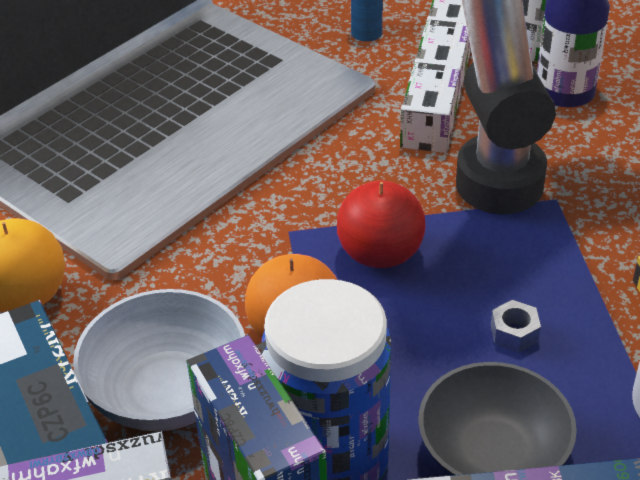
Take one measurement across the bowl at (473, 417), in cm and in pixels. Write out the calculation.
Actual size ≈ 10.0 cm
Endpoints: (419, 423), (571, 409)
Apparent size = √((571 - 419)² + (423 - 409)²) = 153 px
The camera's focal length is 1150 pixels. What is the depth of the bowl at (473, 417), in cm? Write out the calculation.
Depth = focal length · actual size / apparent size = 1150 · 10.0 / 153 = 75.2 cm
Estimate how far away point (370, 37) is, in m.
1.125
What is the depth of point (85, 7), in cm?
106.9
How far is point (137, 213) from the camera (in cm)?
93.3
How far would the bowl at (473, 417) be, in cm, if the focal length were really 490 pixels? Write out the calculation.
Depth = focal length · actual size / apparent size = 490 · 10.0 / 153 = 32.0 cm
